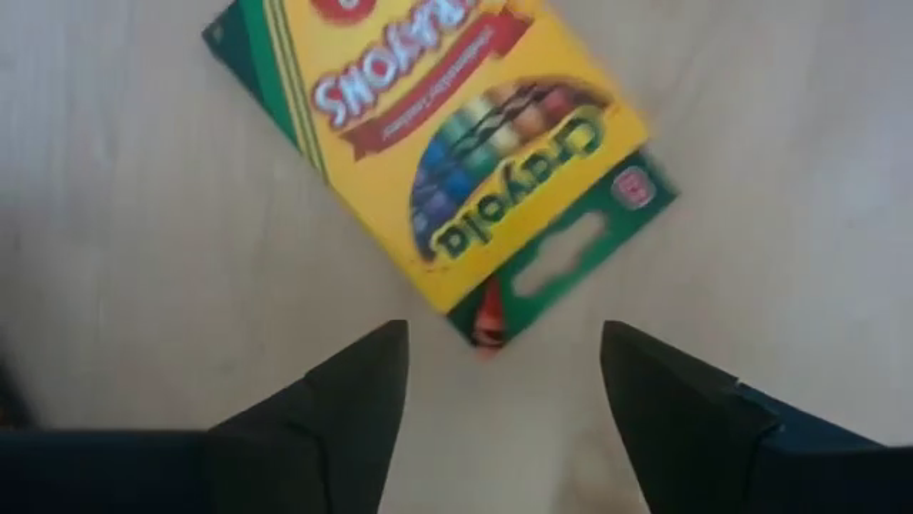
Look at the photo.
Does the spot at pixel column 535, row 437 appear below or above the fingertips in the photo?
Below.
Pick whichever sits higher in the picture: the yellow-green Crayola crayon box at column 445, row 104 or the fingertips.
The yellow-green Crayola crayon box at column 445, row 104.
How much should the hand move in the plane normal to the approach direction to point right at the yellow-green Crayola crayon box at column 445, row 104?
Left 0.6 inches, up 2.1 inches.
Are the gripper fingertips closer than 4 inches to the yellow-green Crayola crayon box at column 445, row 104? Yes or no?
Yes.
